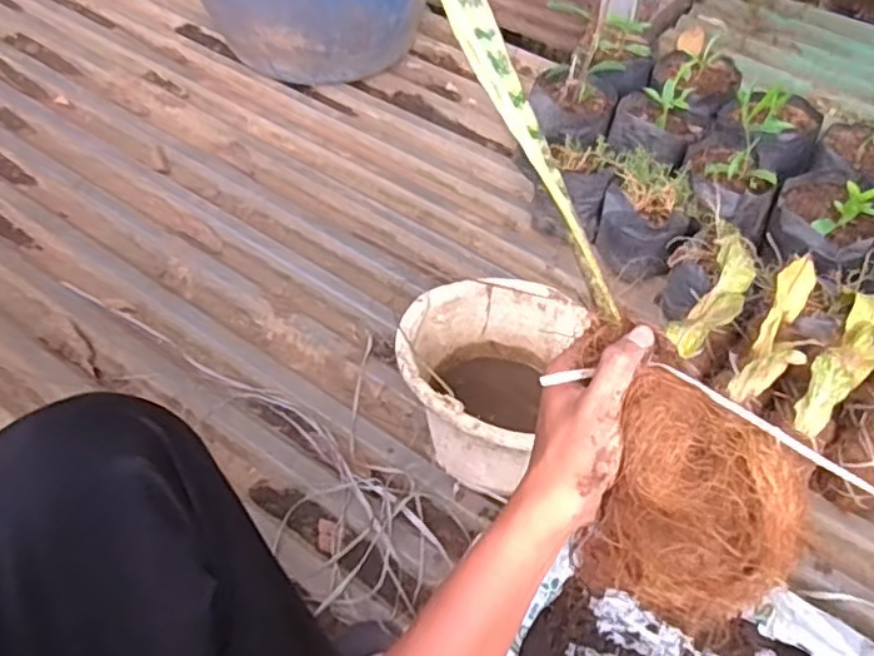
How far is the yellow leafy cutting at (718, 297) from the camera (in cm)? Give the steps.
Opposite edges: (745, 239), (683, 360)
Actual size ~ 17.1 cm
Size in pixels = sqrt((745 - 683)**2 + (360 - 239)**2) = 136 px
Focal length ~ 730 px
Distance from the camera = focal length * actual size / size in pixels = 730 * 17.1 / 136 = 91.8 cm
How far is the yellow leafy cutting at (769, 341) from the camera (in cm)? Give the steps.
Opposite edges: (810, 257), (743, 405)
Actual size ~ 19.5 cm
Size in pixels = sqrt((810 - 743)**2 + (405 - 257)**2) = 162 px
Distance from the camera = focal length * actual size / size in pixels = 730 * 19.5 / 162 = 87.9 cm
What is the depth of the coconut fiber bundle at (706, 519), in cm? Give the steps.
Opposite edges: (748, 423), (655, 616)
Actual size ~ 11.6 cm
Size in pixels = sqrt((748 - 655)**2 + (616 - 423)**2) = 214 px
Distance from the camera = focal length * actual size / size in pixels = 730 * 11.6 / 214 = 39.6 cm
